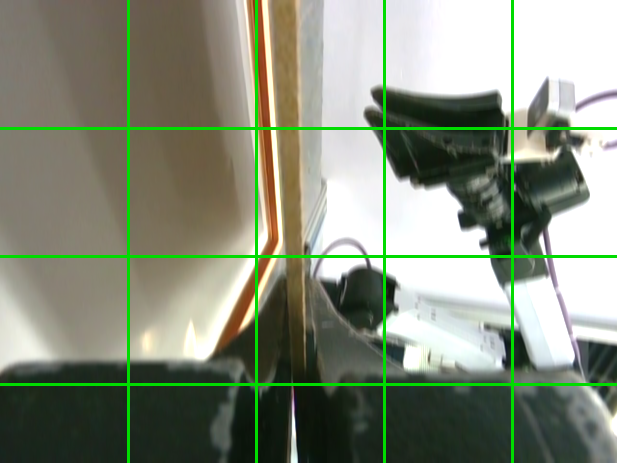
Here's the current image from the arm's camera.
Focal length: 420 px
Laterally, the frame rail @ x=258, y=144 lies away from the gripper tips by 1.7 in left.
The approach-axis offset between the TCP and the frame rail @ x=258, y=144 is 10.1 in.
